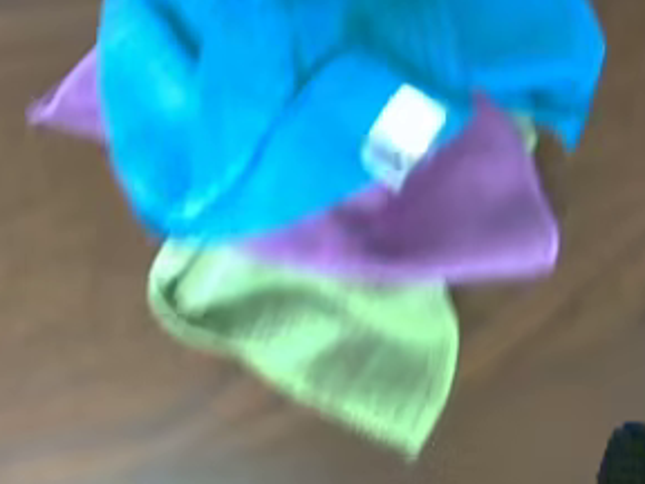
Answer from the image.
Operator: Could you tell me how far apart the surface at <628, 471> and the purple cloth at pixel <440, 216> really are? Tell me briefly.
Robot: Roughly 22.2 cm in a straight line.
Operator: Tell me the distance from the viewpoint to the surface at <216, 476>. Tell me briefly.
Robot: I'd estimate 33.9 cm.
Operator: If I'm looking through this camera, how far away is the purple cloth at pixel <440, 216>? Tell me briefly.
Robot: The camera is 31.5 cm from the purple cloth at pixel <440, 216>.
